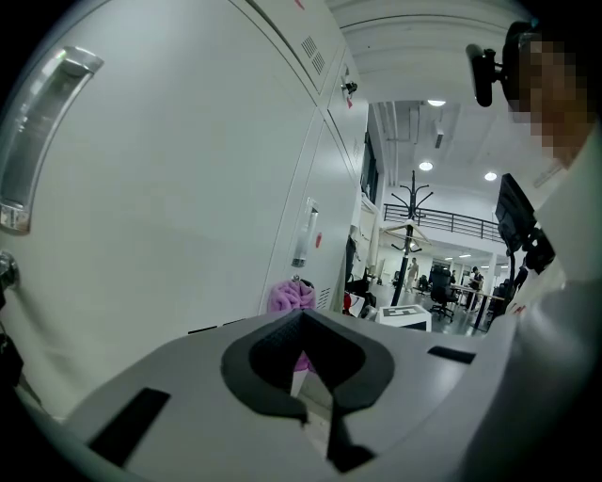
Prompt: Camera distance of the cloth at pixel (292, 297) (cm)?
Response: 17.2 centimetres

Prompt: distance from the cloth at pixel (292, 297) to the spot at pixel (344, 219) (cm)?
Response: 28.0 centimetres

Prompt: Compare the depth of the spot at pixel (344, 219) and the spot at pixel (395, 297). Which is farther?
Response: the spot at pixel (395, 297)

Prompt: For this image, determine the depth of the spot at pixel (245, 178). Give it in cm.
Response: 11.9 centimetres

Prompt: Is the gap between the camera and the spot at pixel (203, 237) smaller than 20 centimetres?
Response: yes

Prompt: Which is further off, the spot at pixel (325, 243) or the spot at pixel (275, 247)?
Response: the spot at pixel (325, 243)

